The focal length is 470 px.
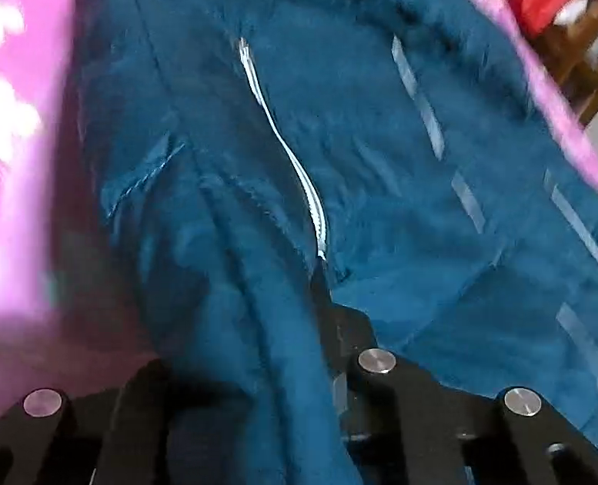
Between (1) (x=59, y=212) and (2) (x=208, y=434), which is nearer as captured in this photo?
(2) (x=208, y=434)

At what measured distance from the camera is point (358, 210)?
0.797 ft

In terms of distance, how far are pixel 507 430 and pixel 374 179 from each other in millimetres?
205

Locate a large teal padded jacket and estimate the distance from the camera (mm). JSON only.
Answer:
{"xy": [322, 85], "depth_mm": 286}

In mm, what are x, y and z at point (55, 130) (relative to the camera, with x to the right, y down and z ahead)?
(-108, -46, 185)

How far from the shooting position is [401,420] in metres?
0.072

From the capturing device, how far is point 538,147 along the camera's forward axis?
490mm

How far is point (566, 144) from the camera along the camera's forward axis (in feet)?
2.302

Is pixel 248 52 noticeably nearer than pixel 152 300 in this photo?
No

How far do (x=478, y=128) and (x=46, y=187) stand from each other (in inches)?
14.47

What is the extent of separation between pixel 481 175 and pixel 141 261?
0.313m

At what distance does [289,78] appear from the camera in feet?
0.885

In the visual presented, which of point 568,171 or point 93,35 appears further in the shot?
point 568,171

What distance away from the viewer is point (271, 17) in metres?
0.297

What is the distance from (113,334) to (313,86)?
0.191 m

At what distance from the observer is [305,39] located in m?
0.306

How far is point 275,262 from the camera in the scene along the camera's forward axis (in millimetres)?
98

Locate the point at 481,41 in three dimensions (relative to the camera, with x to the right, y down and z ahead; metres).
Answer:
(0.201, -0.209, 0.452)
